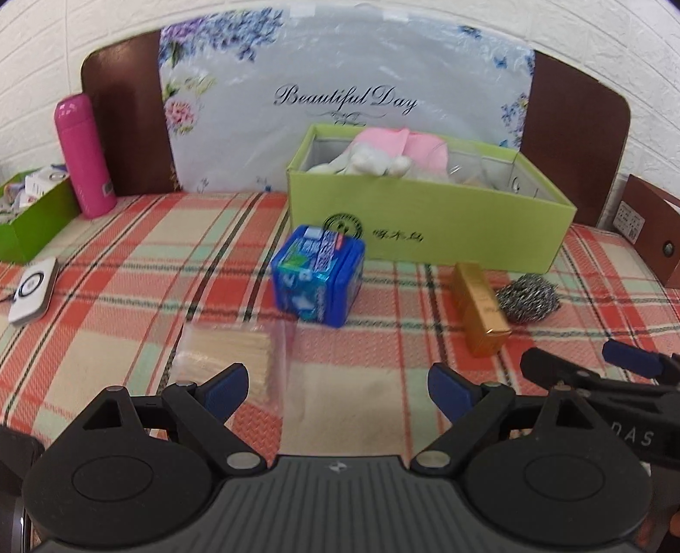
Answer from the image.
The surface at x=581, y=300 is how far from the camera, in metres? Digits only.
0.286

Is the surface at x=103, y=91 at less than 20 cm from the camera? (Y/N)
N.

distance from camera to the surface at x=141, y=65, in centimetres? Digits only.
30.7

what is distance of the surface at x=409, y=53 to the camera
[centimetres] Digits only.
31.0

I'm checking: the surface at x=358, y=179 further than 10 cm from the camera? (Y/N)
Y.

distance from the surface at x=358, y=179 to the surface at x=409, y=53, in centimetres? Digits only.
20.6

